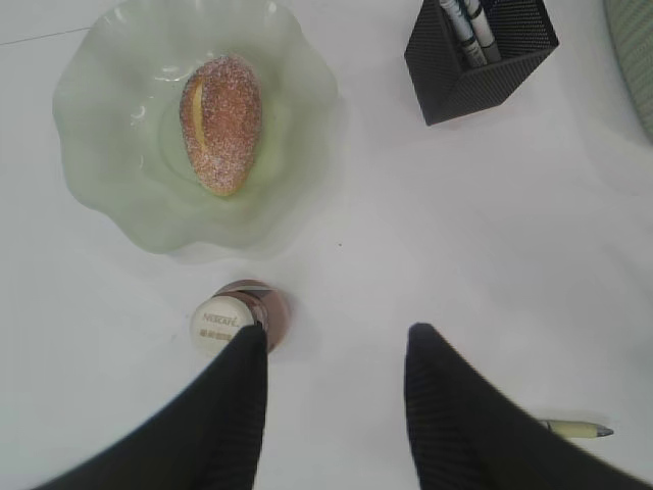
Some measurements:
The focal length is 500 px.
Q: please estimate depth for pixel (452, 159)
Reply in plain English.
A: From the viewpoint of this photo, pixel (452, 159) is 449 mm away.
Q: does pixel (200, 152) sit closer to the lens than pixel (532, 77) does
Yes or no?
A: Yes.
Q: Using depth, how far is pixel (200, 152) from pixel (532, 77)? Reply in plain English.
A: In the real scene, pixel (200, 152) and pixel (532, 77) are separated by 305 mm, point to point.
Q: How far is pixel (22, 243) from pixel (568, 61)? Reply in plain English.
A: As the crow flies, pixel (22, 243) to pixel (568, 61) is 510 mm.
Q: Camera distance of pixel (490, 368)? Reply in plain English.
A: The scene depth at pixel (490, 368) is 424 mm.
